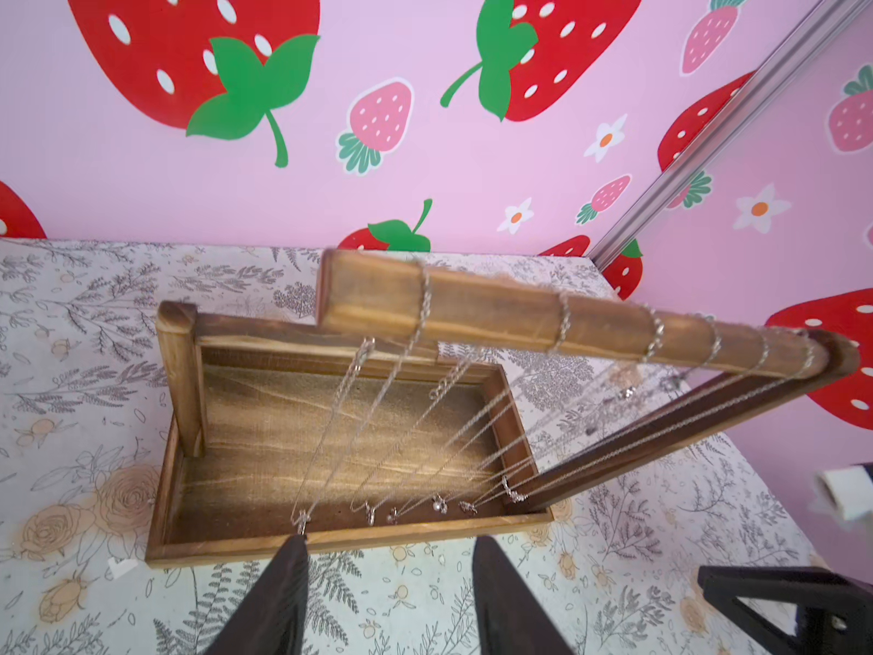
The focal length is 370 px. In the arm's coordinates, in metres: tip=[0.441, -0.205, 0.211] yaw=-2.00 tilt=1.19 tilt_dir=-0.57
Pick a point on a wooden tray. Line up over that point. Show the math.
Wooden tray: at (268, 367)
Going straight down, the gripper lands at: (298, 619)
Offset right in the image ≈ -0.056 m
Offset up in the image ≈ 0.167 m
Image right, in the arm's axes = (cos(yaw), sin(yaw)) = (cos(-2.00), sin(-2.00)) = (-0.416, -0.909)
Image up, in the arm's axes = (-sin(yaw), cos(yaw)) = (0.909, -0.416)
Move = offset right × image right + offset up × image up = -0.056 × (-0.416, -0.909) + 0.167 × (0.909, -0.416) = (0.175, -0.019) m
New position = tip + move = (0.441, -0.205) + (0.175, -0.019) = (0.616, -0.224) m
Length of the move = √(0.175² + (-0.019)²) = 0.176 m
Lined up to begin with (within 0.02 m)? 0.176 ≥ 0.02, so no
